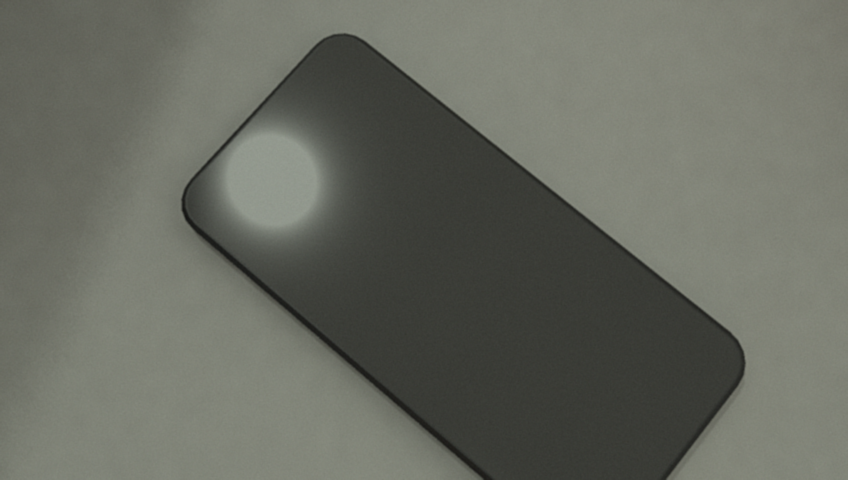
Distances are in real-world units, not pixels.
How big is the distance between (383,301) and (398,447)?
38mm

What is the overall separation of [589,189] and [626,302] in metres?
0.035

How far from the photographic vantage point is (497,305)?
9.73 inches

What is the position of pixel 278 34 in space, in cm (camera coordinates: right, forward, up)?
(-4.2, 27.2, 5.9)

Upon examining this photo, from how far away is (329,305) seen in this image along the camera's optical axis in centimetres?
24.7

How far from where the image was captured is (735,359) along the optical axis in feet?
0.801

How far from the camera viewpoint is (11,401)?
25.0 cm

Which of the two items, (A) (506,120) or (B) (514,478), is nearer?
(B) (514,478)

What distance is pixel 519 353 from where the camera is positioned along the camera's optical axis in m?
0.245

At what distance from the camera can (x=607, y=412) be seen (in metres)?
0.241

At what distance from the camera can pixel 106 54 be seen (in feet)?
0.888

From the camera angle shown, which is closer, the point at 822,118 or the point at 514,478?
the point at 514,478

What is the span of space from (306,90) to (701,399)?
133mm

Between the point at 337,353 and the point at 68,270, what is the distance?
0.256 feet

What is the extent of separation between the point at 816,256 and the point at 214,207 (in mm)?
164

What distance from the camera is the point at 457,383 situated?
24.3 cm

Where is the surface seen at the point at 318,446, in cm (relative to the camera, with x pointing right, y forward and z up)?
(-2.8, 24.8, -5.4)

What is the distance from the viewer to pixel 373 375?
24.4 centimetres

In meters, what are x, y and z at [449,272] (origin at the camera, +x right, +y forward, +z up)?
(0.007, 0.249, -0.009)
